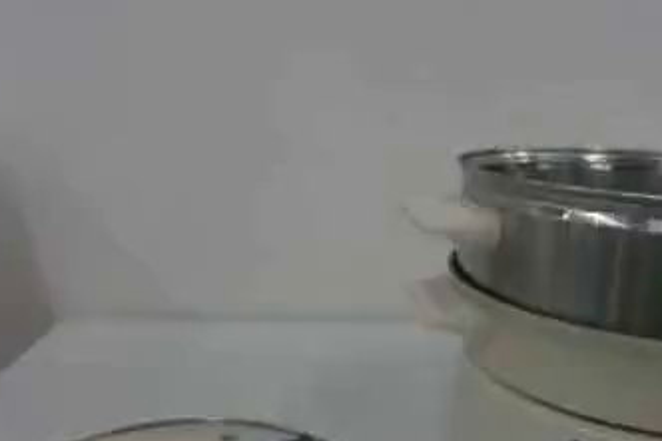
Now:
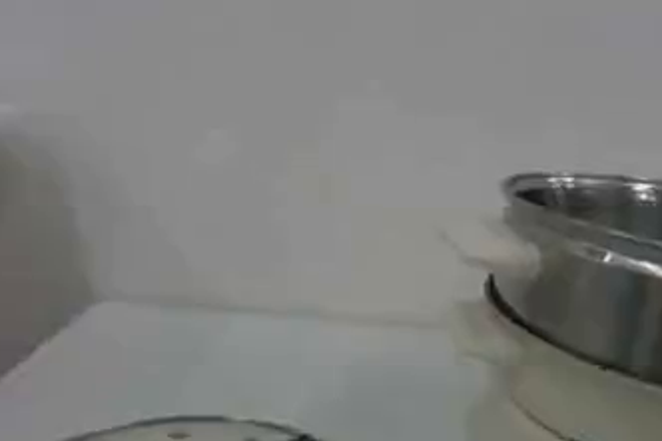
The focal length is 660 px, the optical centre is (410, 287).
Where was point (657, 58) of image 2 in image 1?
[601, 32]
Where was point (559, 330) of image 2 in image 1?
[524, 291]
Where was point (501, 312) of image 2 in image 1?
[467, 283]
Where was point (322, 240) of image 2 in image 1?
[286, 238]
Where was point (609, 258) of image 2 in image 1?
[567, 215]
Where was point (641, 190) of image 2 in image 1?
[594, 160]
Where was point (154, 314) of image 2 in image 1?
[122, 326]
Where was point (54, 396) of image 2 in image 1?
[25, 413]
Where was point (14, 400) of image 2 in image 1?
out of view
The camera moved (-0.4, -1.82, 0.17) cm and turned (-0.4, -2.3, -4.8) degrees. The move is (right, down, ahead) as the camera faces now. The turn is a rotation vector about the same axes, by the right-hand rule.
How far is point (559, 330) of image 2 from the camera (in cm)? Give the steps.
In image 1: (524, 291)
Lens distortion: small
Without the rotation = (524, 291) rotated by (0.4, 2.3, 4.8) degrees = (551, 297)
Shift in y = 297 − 330 = -33 px
Pixels from centre = 297 − 287 = 10 px
Depth = (focal length × move down − pixels from centre × move ahead) / shift = (660 × (-1.82) − 10 × 0.17) / (-33) = (-1201.2 − 1.7) / (-33) = -1202.9 / (-33) = 36.5 cm
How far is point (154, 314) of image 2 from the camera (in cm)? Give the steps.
In image 1: (122, 326)
Lens distortion: small
Without the rotation = (122, 326) rotated by (0.4, 2.3, 4.8) degrees = (151, 298)
Shift in y = 298 − 314 = -16 px
Pixels from centre = 298 − 287 = 11 px
Depth = (focal length × move down − pixels from centre × move ahead) / shift = (660 × (-1.82) − 11 × 0.17) / (-16) = (-1201.2 − 1.87) / (-16) = -1203.07 / (-16) = 75.2 cm
